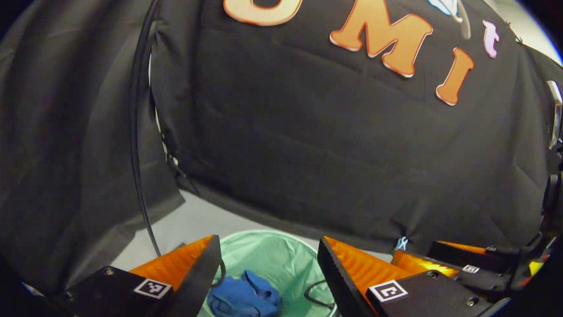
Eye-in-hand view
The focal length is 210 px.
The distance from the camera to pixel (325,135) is 768 mm.
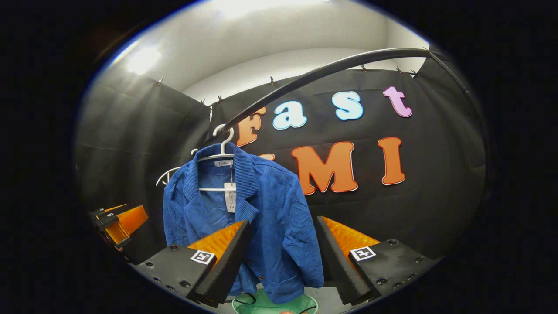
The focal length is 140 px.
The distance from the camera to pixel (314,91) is 914 mm.
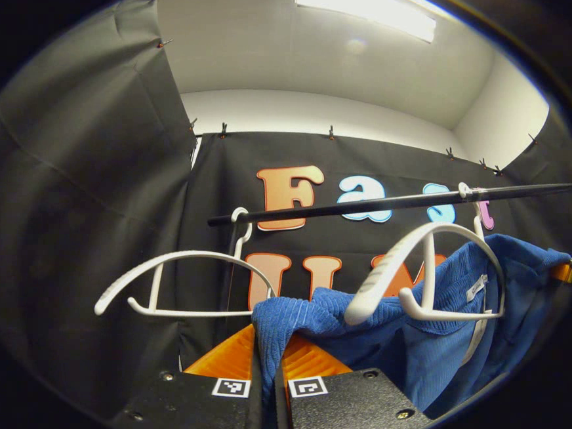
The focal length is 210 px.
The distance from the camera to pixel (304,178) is 865 mm.
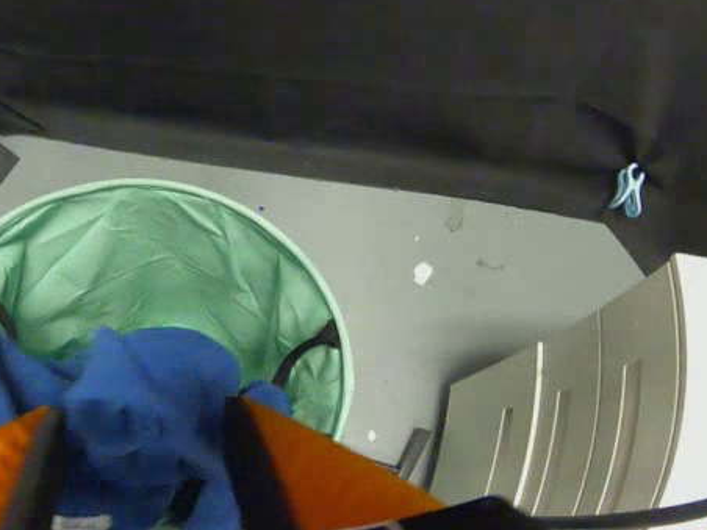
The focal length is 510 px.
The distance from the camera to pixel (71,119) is 918 mm.
